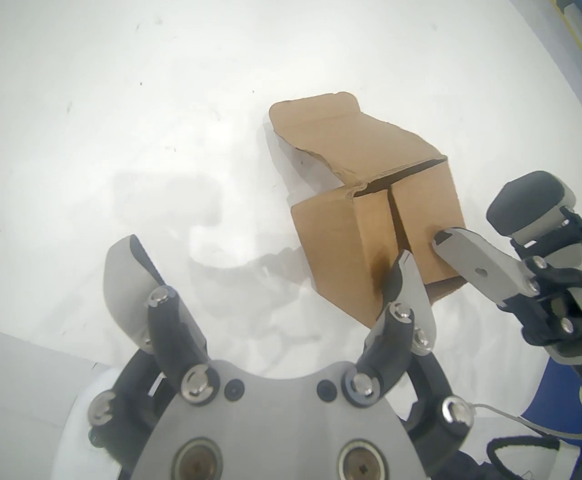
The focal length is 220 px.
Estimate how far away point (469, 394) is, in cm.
27.1
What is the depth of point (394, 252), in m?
0.128
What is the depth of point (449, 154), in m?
0.242
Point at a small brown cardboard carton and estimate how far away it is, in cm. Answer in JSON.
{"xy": [397, 197], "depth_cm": 12.7}
